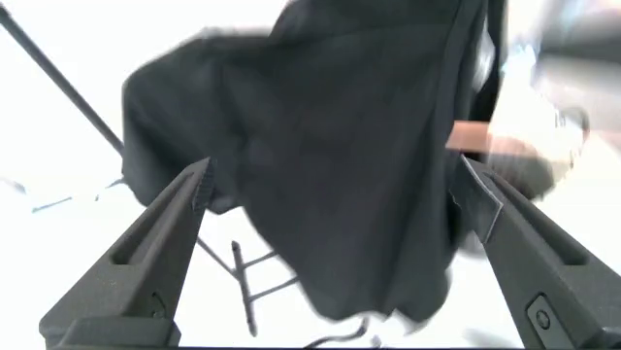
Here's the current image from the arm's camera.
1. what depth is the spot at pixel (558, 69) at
It's 146.6 centimetres away.
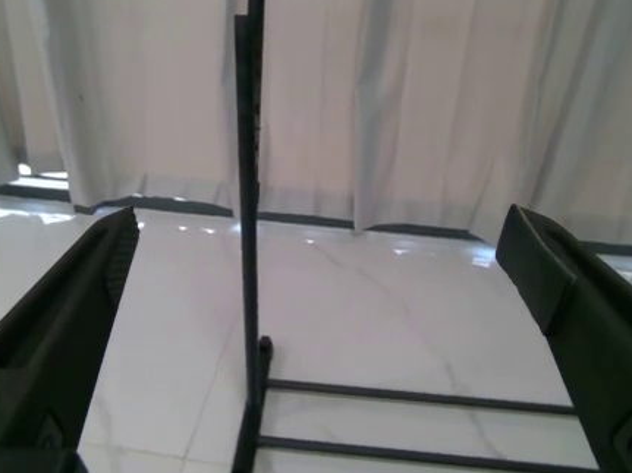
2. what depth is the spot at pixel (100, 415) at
It's 90.6 centimetres away.
